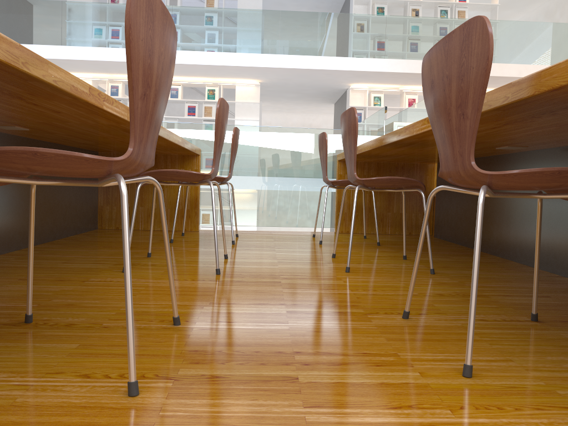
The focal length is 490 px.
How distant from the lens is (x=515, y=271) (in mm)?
2199

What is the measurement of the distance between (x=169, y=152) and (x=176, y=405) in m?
2.72

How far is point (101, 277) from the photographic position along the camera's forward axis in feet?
5.87

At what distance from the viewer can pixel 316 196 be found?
3.82m

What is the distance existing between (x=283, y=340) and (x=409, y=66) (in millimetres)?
8055

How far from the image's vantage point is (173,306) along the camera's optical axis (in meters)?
1.21

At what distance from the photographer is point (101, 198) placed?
3554 millimetres

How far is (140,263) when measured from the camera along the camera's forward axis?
213 centimetres

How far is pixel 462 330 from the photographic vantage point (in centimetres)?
125

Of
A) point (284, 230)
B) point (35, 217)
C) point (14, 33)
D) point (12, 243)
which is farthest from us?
point (284, 230)

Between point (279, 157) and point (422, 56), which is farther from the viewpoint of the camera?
point (422, 56)

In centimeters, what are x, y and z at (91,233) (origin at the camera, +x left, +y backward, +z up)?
(128, -328, -13)

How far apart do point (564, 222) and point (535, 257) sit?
94 cm

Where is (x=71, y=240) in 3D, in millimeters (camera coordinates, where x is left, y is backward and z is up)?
(1236, -2857, -159)

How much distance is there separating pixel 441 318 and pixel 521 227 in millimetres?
1339

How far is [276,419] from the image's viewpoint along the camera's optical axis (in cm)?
75

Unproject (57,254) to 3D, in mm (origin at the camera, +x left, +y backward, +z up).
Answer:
(1056, -2298, -196)

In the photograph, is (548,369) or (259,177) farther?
(259,177)

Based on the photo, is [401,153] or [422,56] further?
[422,56]

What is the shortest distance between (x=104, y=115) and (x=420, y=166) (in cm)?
278

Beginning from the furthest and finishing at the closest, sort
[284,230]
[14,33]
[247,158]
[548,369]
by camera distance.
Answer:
[284,230] → [14,33] → [247,158] → [548,369]

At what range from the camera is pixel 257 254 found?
2508 millimetres

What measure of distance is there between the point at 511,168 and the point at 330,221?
5.09 ft
